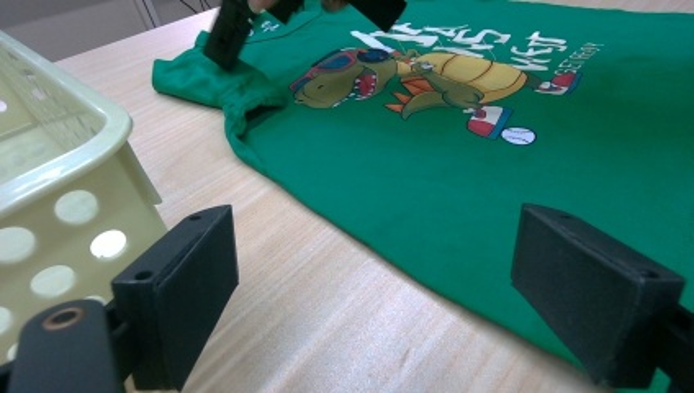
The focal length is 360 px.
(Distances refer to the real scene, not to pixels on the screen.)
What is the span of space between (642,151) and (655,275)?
0.159 metres

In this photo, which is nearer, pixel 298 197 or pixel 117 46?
pixel 298 197

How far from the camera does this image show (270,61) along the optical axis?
1.084 ft

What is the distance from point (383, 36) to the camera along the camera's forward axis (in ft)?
1.116

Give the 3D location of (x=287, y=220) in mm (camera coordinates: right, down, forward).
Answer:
(-30, 12, 178)

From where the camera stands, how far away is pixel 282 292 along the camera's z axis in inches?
5.81

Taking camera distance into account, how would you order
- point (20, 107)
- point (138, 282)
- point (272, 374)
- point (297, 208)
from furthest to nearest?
1. point (20, 107)
2. point (297, 208)
3. point (272, 374)
4. point (138, 282)

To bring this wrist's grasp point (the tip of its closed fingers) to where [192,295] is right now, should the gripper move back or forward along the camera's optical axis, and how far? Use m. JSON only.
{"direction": "back", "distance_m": 0.044}

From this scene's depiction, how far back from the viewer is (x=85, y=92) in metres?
0.112

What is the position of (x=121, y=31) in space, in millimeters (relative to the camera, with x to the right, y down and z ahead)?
(-902, -663, 1415)

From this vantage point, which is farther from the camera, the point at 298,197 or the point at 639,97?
the point at 639,97

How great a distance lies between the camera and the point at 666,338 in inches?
2.43

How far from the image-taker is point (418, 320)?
132 millimetres

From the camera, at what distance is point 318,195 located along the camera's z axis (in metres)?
0.186

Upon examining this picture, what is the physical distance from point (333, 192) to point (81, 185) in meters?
0.115

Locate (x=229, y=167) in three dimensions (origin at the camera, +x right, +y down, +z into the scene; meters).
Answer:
(-0.071, -0.018, 0.217)

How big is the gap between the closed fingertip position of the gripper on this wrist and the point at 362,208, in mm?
62

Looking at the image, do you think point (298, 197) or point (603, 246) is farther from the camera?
point (298, 197)

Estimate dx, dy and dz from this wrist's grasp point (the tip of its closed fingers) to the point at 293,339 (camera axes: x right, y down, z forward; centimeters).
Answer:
(-2.9, 4.6, 1.8)

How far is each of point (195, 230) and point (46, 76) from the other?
109 millimetres

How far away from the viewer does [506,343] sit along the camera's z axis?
0.401 feet

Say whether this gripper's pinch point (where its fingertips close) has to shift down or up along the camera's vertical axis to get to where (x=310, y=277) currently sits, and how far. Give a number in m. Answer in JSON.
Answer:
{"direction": "down", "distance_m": 0.027}

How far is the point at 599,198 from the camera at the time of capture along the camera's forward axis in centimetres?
16.3

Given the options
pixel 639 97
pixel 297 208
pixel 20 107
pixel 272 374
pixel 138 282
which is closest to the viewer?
pixel 138 282

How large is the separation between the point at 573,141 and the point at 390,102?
0.374 feet

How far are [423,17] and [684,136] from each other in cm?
26.2

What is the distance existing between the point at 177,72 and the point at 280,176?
0.180 metres
